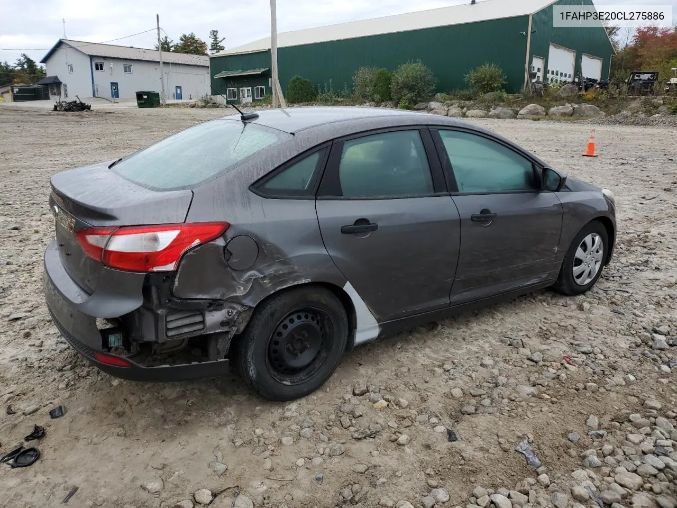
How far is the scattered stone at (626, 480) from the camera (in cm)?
246.3
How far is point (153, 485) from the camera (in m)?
2.408
